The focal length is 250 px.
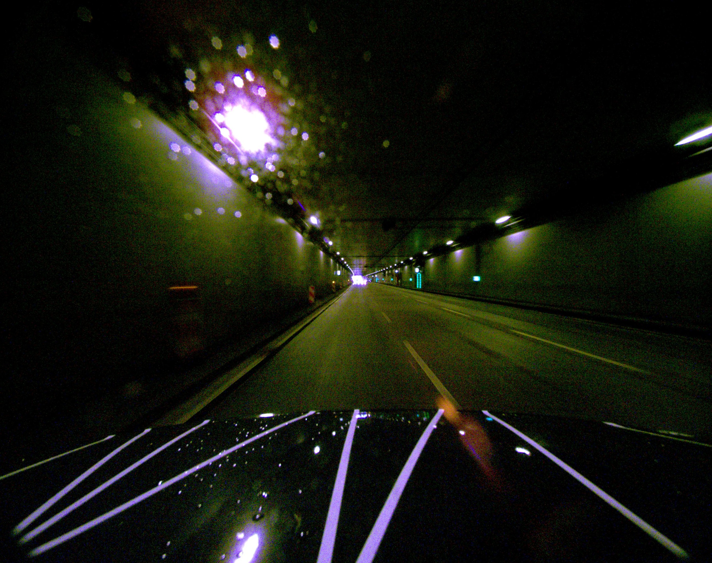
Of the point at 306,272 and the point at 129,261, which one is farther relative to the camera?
the point at 306,272

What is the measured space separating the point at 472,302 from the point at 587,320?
818cm

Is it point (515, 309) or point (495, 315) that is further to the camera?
point (515, 309)

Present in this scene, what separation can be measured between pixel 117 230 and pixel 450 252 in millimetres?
25135

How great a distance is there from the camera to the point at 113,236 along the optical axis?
136 inches

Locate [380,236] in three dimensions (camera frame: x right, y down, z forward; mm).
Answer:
(1762, -3704, 19438)

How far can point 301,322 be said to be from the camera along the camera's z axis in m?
10.1

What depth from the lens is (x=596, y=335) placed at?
24.1ft

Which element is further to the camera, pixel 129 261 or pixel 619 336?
pixel 619 336

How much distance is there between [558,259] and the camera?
1145 cm

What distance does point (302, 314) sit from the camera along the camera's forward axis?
11852 mm

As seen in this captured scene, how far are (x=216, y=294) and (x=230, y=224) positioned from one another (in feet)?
6.25

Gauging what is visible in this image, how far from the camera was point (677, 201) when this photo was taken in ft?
23.4

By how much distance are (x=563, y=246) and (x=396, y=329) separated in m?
8.84

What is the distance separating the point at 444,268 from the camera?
88.4 ft

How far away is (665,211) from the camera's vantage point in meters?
7.44

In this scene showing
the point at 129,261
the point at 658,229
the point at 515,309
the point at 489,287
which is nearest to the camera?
the point at 129,261

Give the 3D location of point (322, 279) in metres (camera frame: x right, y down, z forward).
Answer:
(-3.15, -0.47, 22.59)

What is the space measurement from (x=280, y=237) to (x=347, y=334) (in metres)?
5.39

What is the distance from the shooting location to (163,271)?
4316mm

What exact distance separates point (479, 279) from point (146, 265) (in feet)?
64.6

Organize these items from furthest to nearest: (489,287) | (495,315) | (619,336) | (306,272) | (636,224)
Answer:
(489,287)
(306,272)
(495,315)
(636,224)
(619,336)

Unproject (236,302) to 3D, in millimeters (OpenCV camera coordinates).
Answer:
(-3304, 496, 6845)
